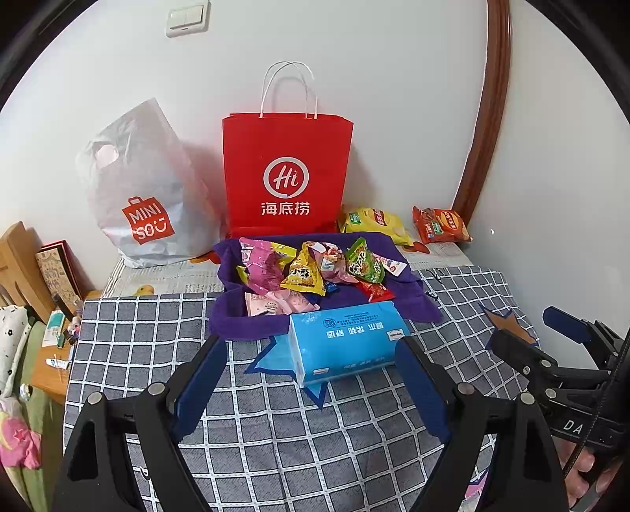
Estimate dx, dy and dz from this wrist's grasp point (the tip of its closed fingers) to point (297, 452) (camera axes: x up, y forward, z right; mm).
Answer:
(-171, 93, -15)

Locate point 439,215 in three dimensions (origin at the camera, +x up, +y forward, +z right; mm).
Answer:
(172, 627, 377)

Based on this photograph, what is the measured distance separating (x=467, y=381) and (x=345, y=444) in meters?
0.222

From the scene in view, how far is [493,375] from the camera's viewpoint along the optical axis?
296mm

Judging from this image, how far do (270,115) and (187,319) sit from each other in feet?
1.366

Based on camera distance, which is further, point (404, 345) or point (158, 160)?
point (158, 160)

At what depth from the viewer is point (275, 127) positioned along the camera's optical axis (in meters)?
0.351

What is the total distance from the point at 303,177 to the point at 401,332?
31.7 centimetres

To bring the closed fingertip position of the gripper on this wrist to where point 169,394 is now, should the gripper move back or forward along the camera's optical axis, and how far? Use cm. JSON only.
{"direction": "back", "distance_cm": 6.2}

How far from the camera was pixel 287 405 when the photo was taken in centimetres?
27.1

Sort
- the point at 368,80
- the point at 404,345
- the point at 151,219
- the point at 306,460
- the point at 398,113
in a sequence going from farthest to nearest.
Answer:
1. the point at 398,113
2. the point at 368,80
3. the point at 151,219
4. the point at 306,460
5. the point at 404,345

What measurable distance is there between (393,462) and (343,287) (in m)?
0.300

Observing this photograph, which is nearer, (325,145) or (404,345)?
(404,345)

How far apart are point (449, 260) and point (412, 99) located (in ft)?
1.392

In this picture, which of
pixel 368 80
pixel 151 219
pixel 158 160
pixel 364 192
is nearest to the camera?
pixel 158 160

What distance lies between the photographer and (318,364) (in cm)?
26.4

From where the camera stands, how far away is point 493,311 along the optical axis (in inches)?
16.55

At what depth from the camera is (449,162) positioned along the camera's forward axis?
58.5 cm

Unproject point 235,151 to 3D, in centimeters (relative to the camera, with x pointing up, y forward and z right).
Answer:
(21.1, 36.8, -13.0)

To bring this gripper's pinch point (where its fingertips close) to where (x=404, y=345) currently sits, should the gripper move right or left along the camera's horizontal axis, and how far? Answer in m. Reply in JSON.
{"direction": "right", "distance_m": 0.045}

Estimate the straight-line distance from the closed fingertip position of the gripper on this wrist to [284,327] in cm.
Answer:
21.5

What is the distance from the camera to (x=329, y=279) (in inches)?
15.86

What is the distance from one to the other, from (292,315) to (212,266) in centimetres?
22.9

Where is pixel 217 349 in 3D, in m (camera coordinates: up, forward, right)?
(-0.035, 0.103, -0.043)

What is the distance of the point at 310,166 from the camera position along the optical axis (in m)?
0.414

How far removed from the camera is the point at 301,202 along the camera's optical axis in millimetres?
461

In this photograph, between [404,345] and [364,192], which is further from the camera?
[364,192]
